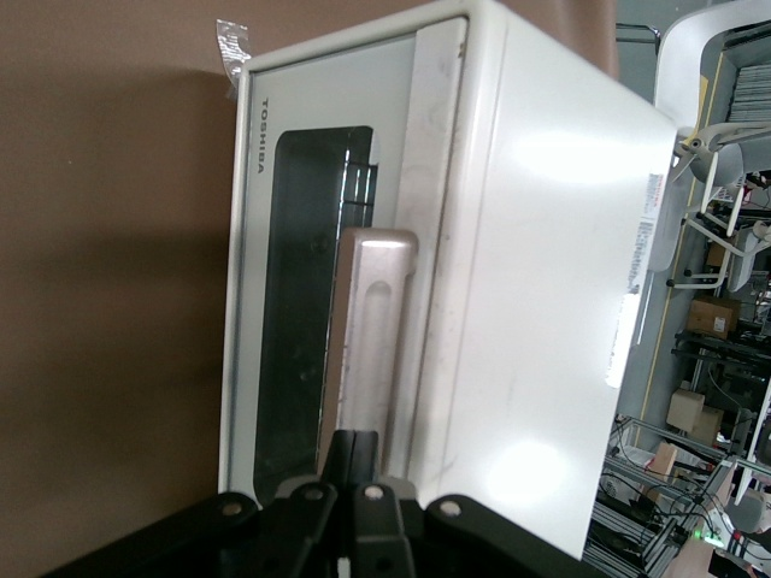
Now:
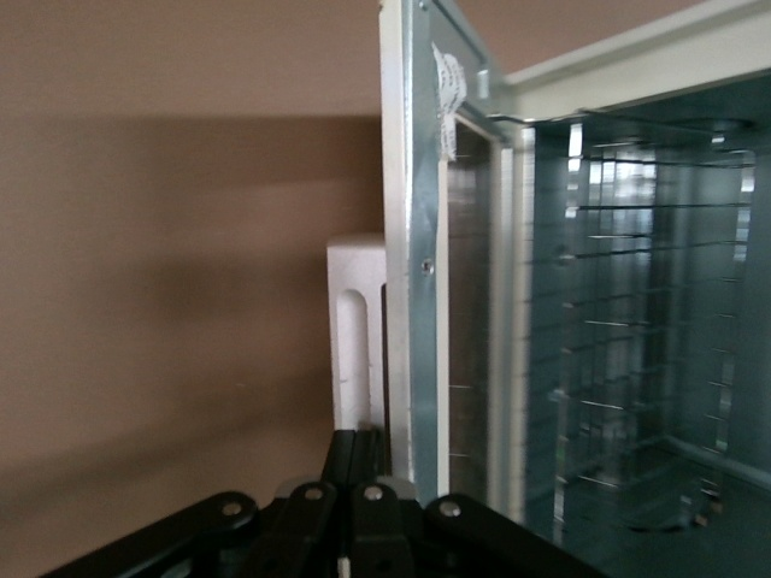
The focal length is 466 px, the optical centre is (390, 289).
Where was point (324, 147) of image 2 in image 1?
[44, 91]
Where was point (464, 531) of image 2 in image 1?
on the gripper
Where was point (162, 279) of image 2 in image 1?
out of view
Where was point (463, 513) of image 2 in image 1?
on the gripper
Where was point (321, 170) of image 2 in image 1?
[37, 115]
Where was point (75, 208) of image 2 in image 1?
out of view
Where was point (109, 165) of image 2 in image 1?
out of view
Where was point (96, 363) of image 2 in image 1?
out of view
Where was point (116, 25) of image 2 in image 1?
out of view
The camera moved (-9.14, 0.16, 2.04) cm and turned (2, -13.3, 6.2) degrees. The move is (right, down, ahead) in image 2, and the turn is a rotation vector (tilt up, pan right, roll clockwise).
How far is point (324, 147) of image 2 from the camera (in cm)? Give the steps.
In image 1: (44, 91)
Lens distortion: small
With the camera's turn undone = (44, 91) rotated by (-2, 13.3, -6.2) degrees = (177, 162)
Parallax in x = 177 - 324 = -147 px
Pixels from centre = 177 - 390 = -213 px
Depth = (focal length * move right - pixels from centre * move ahead) / parallax = (466 * (-9.14) - (-213) * 2.04) / (-147) = (-4259.24 - (-434.52)) / (-147) = -3824.72 / (-147) = 26.0 cm
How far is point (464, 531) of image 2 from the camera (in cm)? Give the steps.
In image 1: it moves with the camera, so can't triangulate
Depth by eye ≈ 9.3 cm
